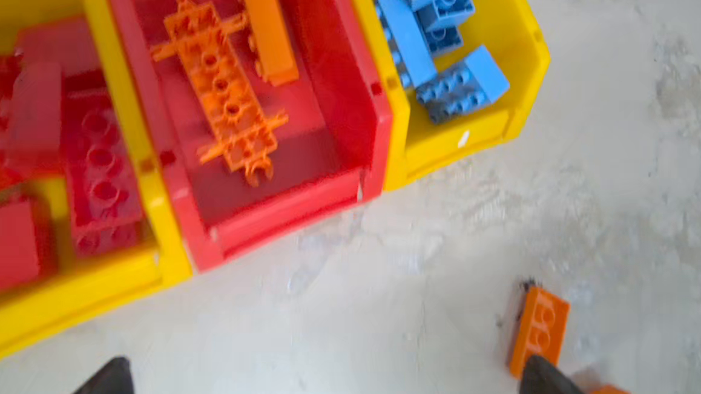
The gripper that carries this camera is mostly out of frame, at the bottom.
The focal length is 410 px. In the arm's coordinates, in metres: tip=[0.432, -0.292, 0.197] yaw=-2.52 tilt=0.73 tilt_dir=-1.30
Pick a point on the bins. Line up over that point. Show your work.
Bins: at (272, 225)
Going straight down, the gripper lands at: (247, 286)
Error right in the picture ≈ 0.009 m
Error up in the picture ≈ 0.034 m
Picture right, in the arm's axes = (cos(yaw), sin(yaw)) = (cos(-2.52), sin(-2.52)) = (-0.813, -0.582)
Picture up, in the arm's axes = (-sin(yaw), cos(yaw)) = (0.582, -0.813)
Move = error right × picture right + error up × picture up = 0.009 × (-0.813, -0.582) + 0.034 × (0.582, -0.813) = (0.012, -0.033) m
Goal = tip + move = (0.432, -0.292) + (0.012, -0.033) = (0.444, -0.325) m
Length of the move = √(0.012² + (-0.033)²) = 0.035 m
Already lined up (within 0.02 m)? 0.035 ≥ 0.02, so no
